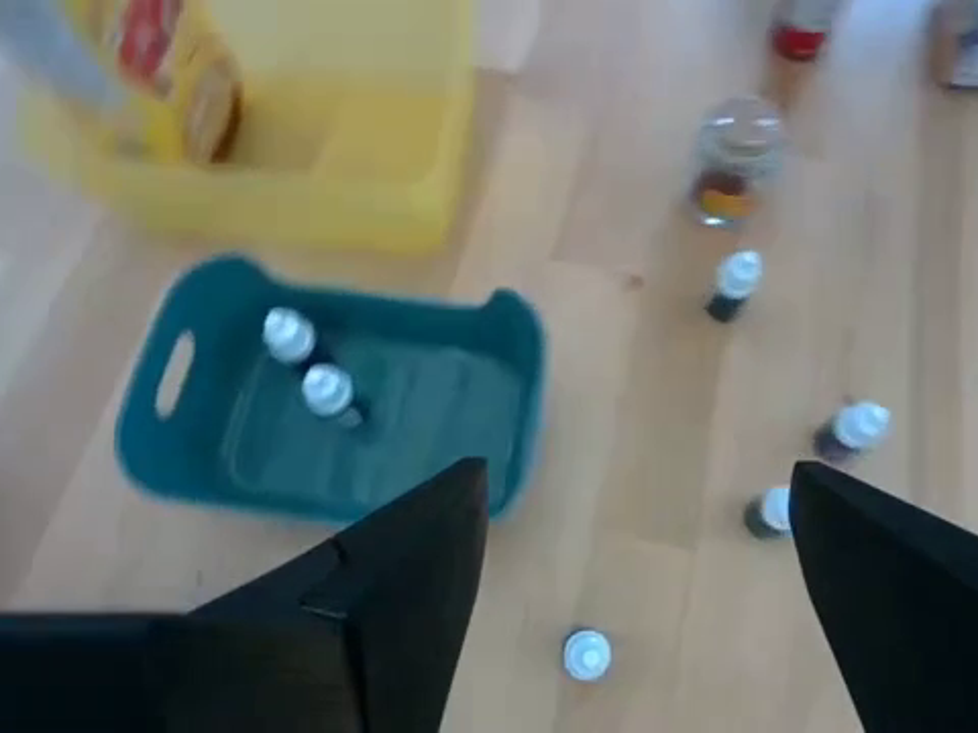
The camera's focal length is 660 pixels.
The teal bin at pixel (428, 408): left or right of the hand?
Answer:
left
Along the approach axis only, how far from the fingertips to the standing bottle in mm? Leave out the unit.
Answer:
93
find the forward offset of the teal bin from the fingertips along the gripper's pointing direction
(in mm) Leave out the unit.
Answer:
190
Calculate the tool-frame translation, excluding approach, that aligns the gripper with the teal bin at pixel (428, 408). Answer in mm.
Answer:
80 to the left and 67 down
